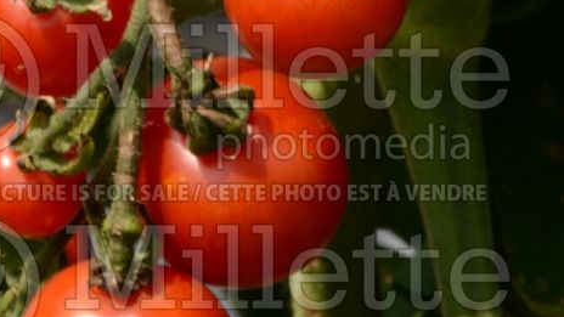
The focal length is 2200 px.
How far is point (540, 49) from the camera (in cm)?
46.7
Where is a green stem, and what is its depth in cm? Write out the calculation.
Location: (127, 180)
Endpoints: (119, 284), (146, 49)
Span in the image = sqrt((146 - 119)^2 + (284 - 49)^2) = 237 px
Real span: about 3.5 cm
Distance from the camera = focal length * real span / span in the image = 2200 * 3.5 / 237 = 32.5 cm
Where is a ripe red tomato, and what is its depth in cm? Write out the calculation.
Location: (246, 186)
Endpoints: (168, 261), (321, 111)
Span in the image = sqrt((321 - 168)^2 + (261 - 111)^2) = 214 px
Real span: about 3.3 cm
Distance from the camera = focal length * real span / span in the image = 2200 * 3.3 / 214 = 33.9 cm
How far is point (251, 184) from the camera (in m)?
0.33
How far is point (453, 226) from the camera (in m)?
0.38
